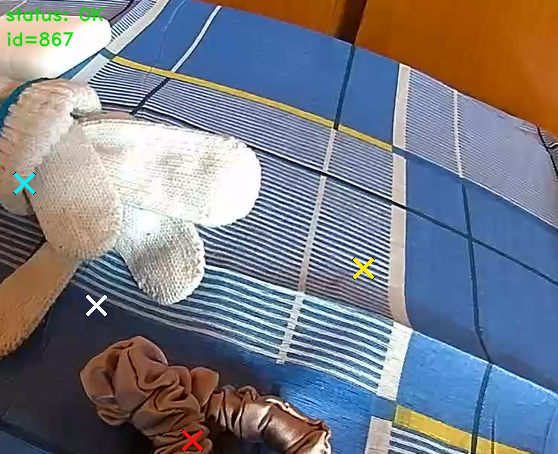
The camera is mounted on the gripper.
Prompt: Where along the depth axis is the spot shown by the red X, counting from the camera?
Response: 100 millimetres or so.

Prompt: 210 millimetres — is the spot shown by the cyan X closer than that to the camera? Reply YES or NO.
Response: YES

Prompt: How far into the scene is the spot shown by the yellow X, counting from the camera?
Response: Around 179 millimetres.

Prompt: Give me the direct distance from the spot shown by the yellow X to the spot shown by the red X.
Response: They're about 102 millimetres apart.

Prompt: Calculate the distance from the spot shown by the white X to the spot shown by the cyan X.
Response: 46 millimetres

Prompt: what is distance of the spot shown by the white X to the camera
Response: About 133 millimetres.

